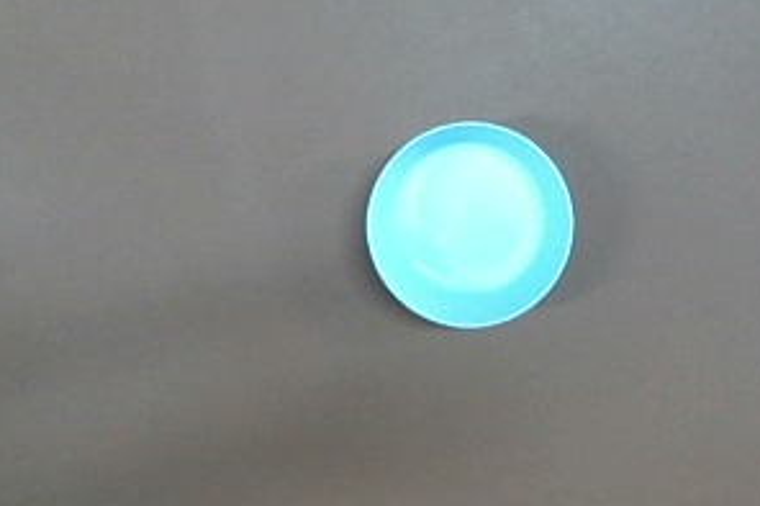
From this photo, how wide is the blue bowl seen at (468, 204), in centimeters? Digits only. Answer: 12.3
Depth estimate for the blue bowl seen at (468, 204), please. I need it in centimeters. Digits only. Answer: 62.1
